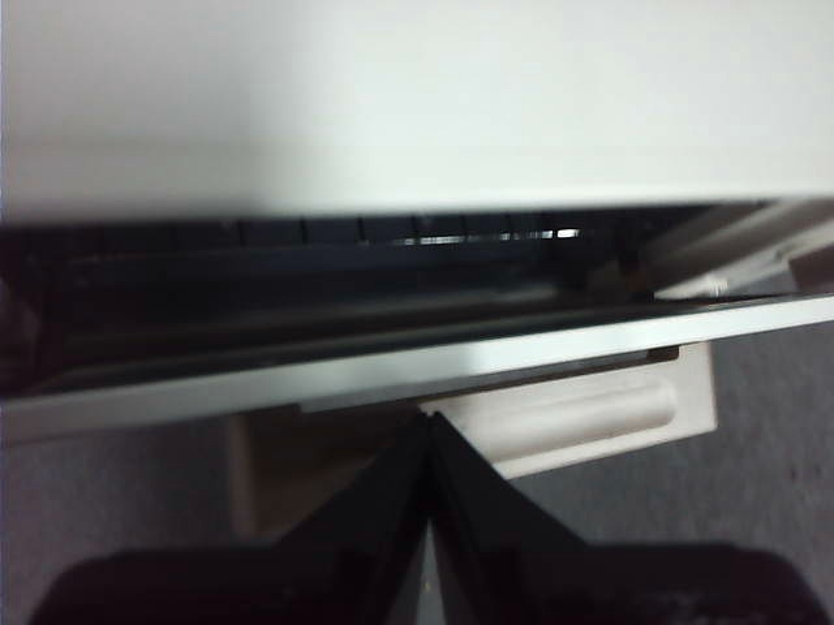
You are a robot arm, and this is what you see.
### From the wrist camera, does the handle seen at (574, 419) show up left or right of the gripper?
Right

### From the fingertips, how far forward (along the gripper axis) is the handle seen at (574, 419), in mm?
~51 mm

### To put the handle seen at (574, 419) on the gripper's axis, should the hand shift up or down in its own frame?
Down

